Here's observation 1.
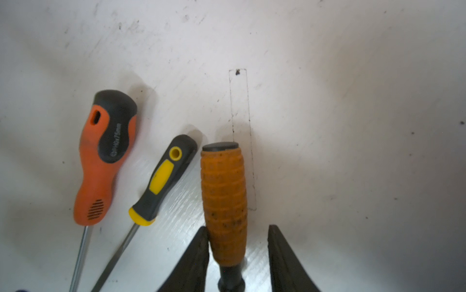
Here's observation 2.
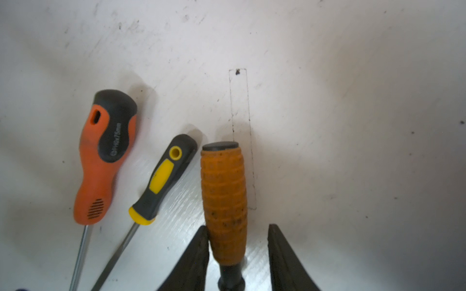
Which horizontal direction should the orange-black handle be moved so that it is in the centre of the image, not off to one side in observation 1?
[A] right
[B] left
A
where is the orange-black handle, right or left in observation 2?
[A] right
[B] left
B
